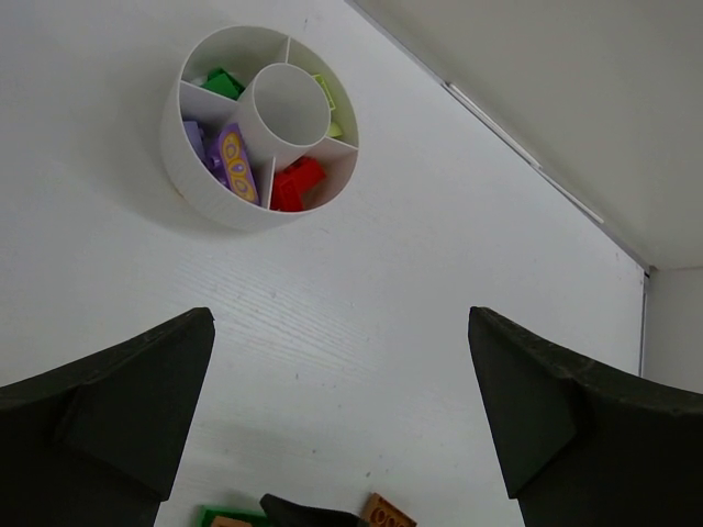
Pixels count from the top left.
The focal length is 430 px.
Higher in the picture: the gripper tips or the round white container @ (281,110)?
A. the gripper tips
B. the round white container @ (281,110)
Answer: B
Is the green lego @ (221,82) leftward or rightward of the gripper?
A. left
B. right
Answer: A
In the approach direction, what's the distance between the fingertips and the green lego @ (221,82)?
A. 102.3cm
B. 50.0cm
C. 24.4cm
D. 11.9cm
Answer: C
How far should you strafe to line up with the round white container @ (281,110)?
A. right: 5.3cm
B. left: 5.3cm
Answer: B
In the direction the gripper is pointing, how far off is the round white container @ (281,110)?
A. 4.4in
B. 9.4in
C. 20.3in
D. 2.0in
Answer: B
